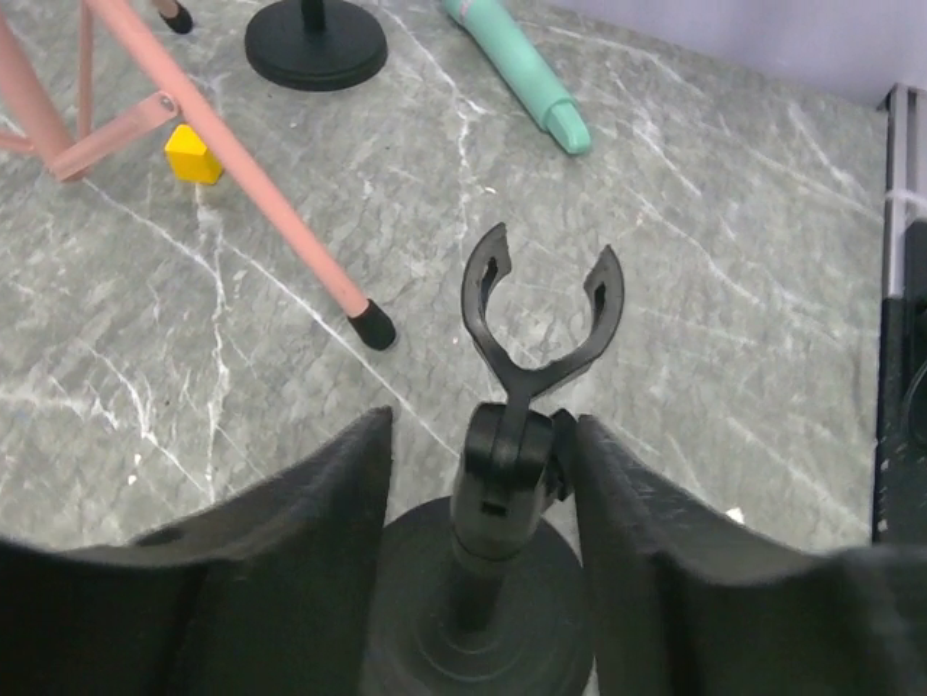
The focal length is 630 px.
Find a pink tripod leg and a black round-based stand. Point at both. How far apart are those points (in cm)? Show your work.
Pink tripod leg: at (215, 131), depth ~ 27.2 cm
Black round-based stand: at (317, 42), depth ~ 48.3 cm
Difference across the image ~ 14.5 cm
Depth difference = 48.3 - 27.2 = 21.1 cm
Straight-line distance = sqrt(difference across the image**2 + depth difference**2) = sqrt(14.5**2 + 21.1**2) = 25.6 cm
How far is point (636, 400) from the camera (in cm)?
36.1
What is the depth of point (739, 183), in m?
0.476
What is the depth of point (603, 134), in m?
0.489
